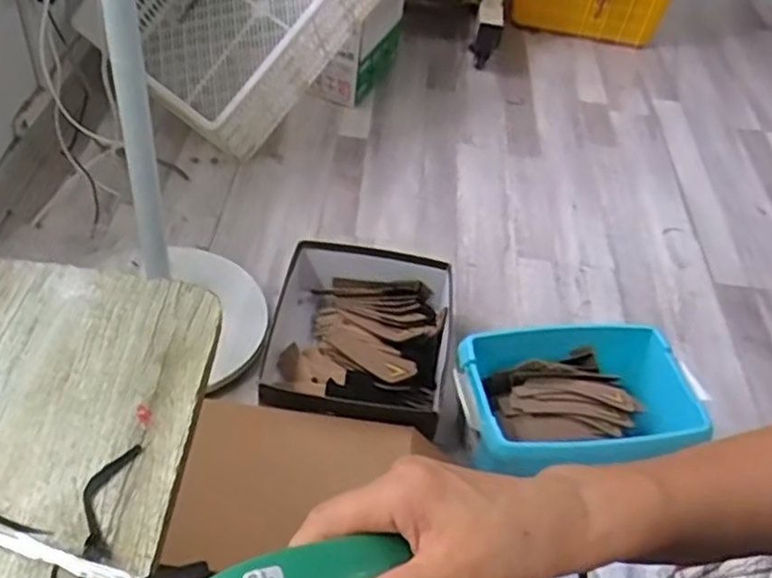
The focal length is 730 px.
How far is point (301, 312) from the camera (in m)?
1.127
